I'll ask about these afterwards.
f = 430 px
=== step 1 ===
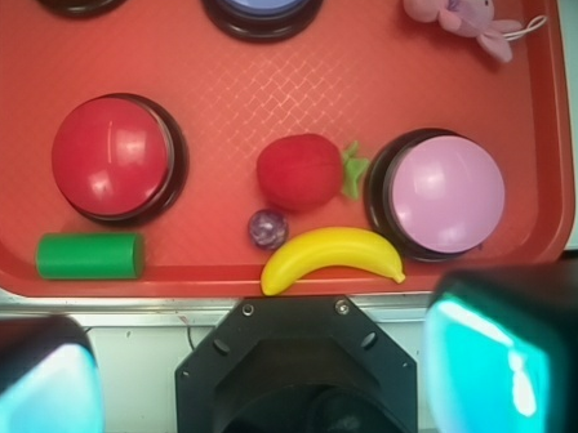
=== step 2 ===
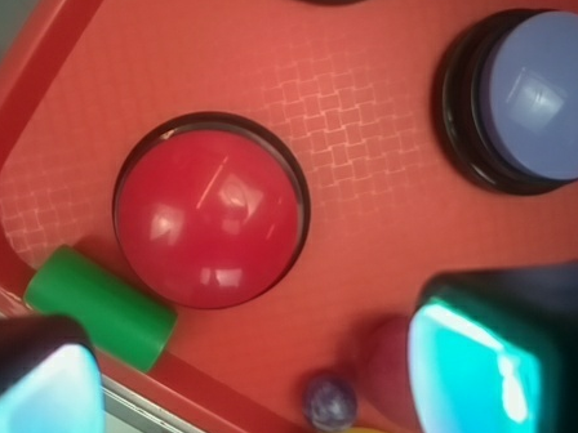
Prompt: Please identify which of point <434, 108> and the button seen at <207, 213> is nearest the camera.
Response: the button seen at <207, 213>

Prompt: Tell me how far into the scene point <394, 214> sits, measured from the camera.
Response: about 20.3 cm

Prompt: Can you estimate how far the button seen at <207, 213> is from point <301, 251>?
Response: about 4.8 cm

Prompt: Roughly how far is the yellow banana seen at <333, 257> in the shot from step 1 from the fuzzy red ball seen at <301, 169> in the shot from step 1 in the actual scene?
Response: about 5.7 cm

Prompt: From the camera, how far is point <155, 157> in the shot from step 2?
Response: about 15.3 cm

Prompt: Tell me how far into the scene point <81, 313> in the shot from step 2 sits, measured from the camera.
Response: about 16.6 cm

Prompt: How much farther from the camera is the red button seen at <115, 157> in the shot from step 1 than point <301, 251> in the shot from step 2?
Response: 5.1 cm

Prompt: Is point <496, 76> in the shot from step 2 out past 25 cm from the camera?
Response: no

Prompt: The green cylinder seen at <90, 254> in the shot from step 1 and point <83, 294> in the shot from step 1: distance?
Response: about 3.1 cm

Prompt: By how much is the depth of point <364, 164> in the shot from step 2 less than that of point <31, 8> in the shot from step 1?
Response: 6.8 cm

